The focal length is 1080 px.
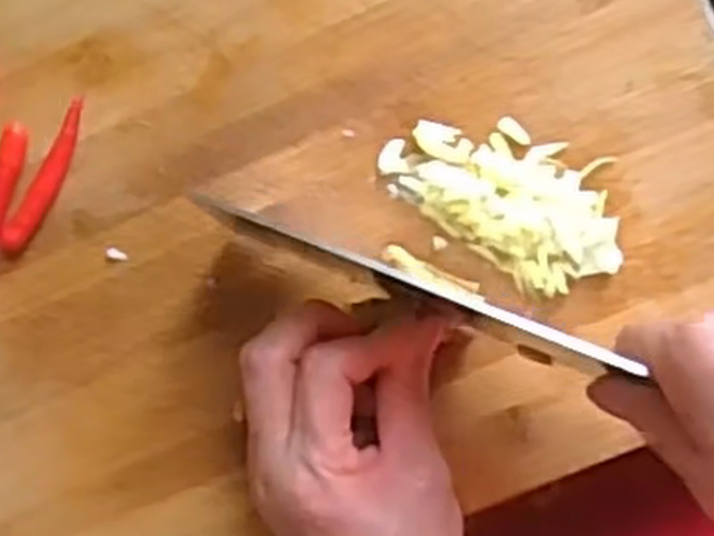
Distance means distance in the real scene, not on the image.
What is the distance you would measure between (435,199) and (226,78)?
9.7cm

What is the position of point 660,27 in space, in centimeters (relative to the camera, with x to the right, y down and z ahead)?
(11.6, -9.4, 43.0)

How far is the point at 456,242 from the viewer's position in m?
0.436

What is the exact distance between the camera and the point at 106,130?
0.432 meters

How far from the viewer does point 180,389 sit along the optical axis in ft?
1.469

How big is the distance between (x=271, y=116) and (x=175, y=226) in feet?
0.197

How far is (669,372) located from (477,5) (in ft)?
0.572

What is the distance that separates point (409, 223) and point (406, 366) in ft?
0.197

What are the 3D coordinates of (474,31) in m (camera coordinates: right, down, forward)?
(0.046, -0.094, 0.431)

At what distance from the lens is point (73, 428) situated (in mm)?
451

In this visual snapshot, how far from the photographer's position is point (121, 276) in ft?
1.453

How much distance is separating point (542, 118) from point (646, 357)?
0.424 feet

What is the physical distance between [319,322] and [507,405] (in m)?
0.088

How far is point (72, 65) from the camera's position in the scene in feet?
1.417

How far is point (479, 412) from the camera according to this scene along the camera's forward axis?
443mm

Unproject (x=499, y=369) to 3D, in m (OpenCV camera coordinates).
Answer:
(0.055, 0.040, 0.442)

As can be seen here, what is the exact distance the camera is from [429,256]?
43.9 cm

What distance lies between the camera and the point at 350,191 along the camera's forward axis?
0.438m
